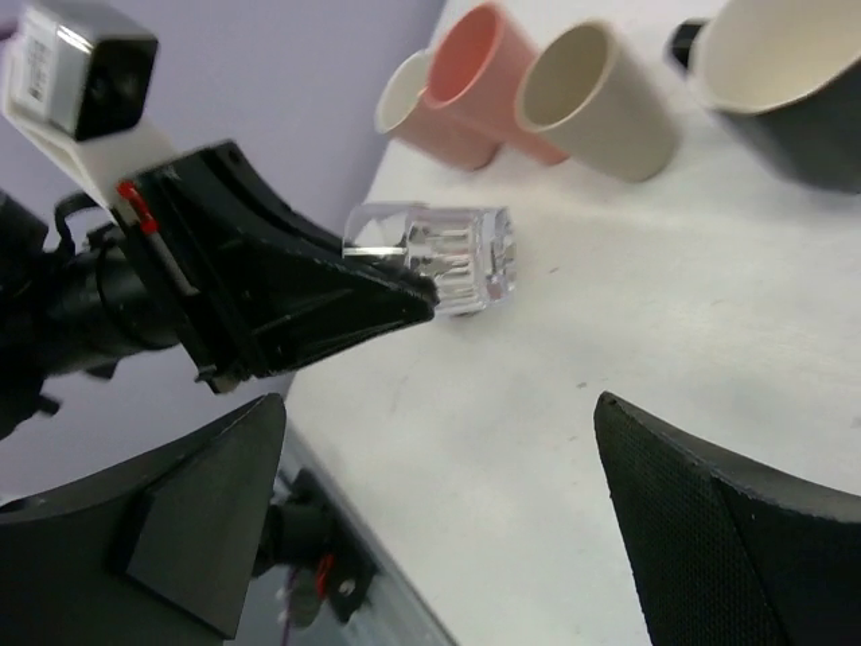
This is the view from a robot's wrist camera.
- To widen the gap between the beige cup at x=593, y=102 and the black mug at x=794, y=96, which way in the picture should the beige cup at x=593, y=102 be slid, left or right?
- Left
- Which side of the salmon tumbler at x=483, y=85, right or left, should a spoon go if it must sit between the salmon tumbler at x=483, y=85 and the black mug at x=794, y=96 in the picture?
- Right
- Moving straight at a fixed speed, which of the black mug at x=794, y=96 or the salmon tumbler at x=483, y=85 would take the camera more seconds to touch?
- The salmon tumbler
- Suppose a sheet of paper hides the photo's right half. Would most of the beige cup at x=593, y=102 be hidden?
- Yes
- If this were one lens of a stereo pair, which would show the larger disparity between left and right images: the salmon tumbler at x=483, y=85 or the black mug at x=794, y=96?
- The black mug
